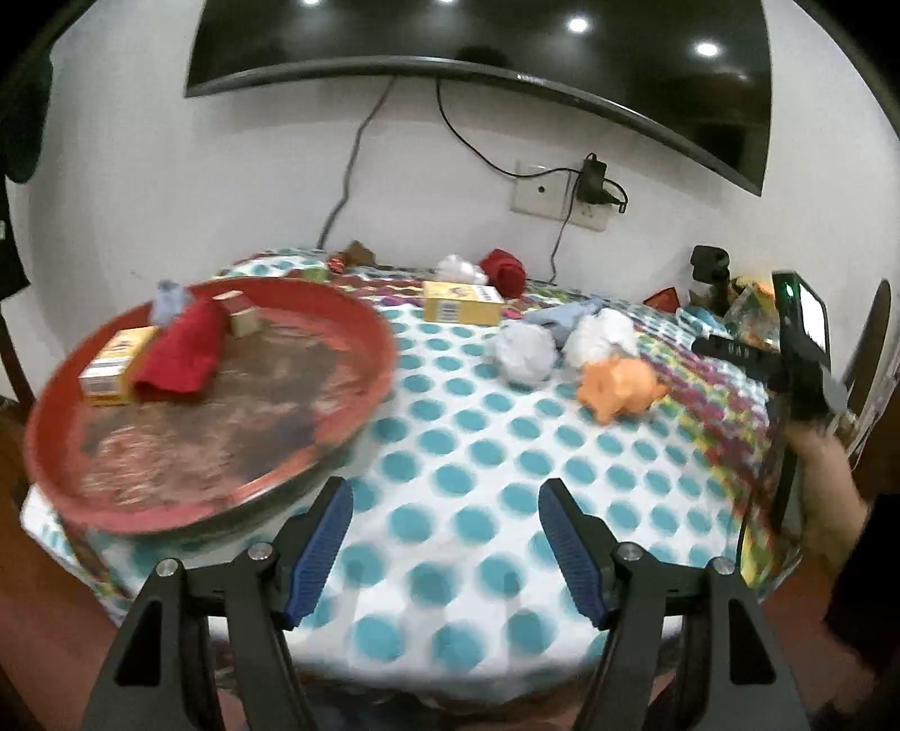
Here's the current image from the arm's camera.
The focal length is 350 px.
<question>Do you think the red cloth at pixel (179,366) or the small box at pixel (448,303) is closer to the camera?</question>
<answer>the red cloth</answer>
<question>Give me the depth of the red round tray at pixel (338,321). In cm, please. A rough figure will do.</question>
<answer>32 centimetres</answer>
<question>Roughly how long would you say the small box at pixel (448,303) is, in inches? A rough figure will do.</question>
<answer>3 inches</answer>
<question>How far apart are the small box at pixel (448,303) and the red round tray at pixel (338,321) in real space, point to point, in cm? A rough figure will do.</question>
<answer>12 centimetres</answer>
